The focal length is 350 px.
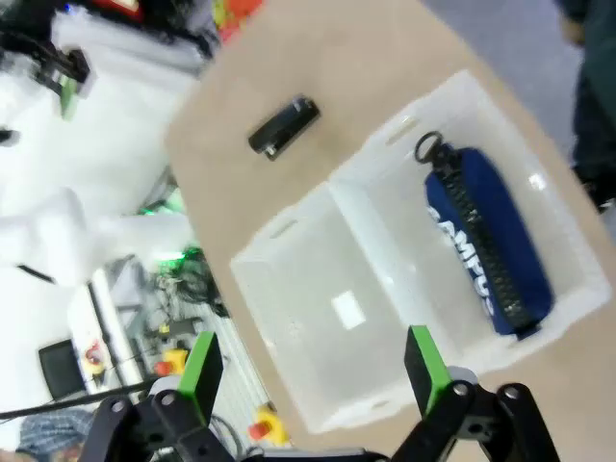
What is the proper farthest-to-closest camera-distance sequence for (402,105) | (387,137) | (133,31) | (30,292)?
1. (30,292)
2. (133,31)
3. (402,105)
4. (387,137)

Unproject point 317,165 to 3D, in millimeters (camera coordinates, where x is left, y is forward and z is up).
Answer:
(-12, 526, 109)

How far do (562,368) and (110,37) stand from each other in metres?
2.330

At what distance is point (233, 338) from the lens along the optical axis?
83.4 cm

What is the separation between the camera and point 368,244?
40.3 centimetres

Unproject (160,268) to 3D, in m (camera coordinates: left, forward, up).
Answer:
(0.402, 0.886, -0.086)

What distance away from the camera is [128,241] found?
2.561 ft

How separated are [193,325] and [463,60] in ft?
2.774

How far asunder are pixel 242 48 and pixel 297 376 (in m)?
0.609

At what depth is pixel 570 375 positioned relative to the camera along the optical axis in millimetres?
315

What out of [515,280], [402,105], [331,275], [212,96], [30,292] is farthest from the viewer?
[30,292]

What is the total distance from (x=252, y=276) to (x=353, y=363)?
204 millimetres

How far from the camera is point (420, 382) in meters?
0.110

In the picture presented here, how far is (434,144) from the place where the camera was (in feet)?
1.161

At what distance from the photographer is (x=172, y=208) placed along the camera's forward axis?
948mm

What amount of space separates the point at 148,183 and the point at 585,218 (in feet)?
7.907

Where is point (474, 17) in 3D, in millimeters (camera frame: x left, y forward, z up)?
(-677, 1112, 891)

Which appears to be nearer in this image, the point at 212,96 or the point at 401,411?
the point at 401,411

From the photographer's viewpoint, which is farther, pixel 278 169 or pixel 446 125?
pixel 278 169

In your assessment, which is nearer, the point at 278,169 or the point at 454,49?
the point at 454,49

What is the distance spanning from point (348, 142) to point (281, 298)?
26.5 cm

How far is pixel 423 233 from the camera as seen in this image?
432 millimetres

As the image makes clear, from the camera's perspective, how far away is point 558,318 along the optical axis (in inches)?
11.52
